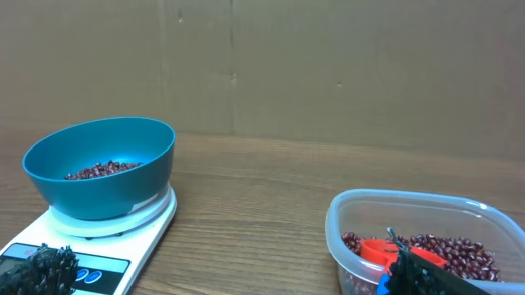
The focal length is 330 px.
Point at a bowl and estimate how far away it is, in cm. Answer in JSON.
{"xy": [127, 138], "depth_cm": 45.5}
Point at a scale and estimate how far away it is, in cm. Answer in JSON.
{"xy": [113, 243], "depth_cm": 34.1}
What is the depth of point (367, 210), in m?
0.331
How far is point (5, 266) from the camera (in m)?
0.322
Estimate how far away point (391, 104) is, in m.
0.554
